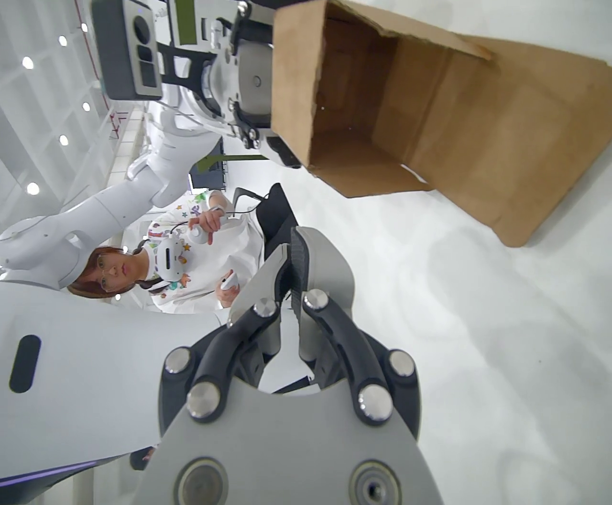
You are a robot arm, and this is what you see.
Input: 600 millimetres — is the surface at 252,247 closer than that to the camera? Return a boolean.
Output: false
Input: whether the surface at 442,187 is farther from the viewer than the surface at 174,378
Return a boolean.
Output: true
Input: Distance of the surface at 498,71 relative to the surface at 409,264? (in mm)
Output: Around 131 millimetres, point to point.
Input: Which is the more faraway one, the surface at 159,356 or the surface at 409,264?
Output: Farther: the surface at 159,356
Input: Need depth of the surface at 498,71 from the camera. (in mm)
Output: Somewhere near 100 millimetres.
